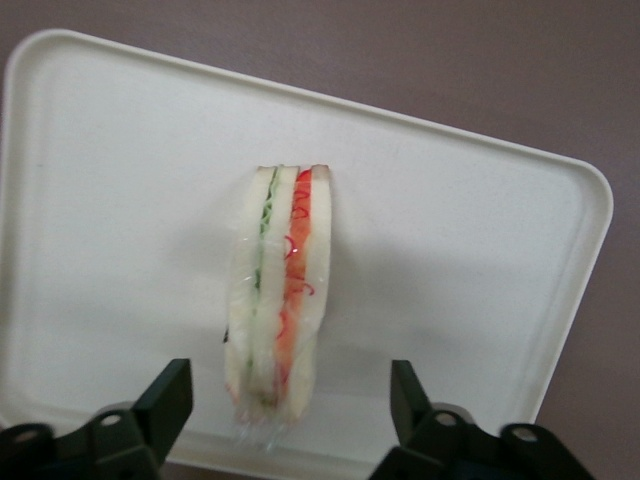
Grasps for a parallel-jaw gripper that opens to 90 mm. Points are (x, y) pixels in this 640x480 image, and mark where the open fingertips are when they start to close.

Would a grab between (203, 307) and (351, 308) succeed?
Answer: Yes

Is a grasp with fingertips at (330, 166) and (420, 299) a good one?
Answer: No

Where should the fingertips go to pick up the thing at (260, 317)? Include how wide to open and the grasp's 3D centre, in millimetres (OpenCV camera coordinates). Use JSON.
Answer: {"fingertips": [[208, 285], [346, 297]], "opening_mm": 71, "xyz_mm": [-23, 24, 200]}

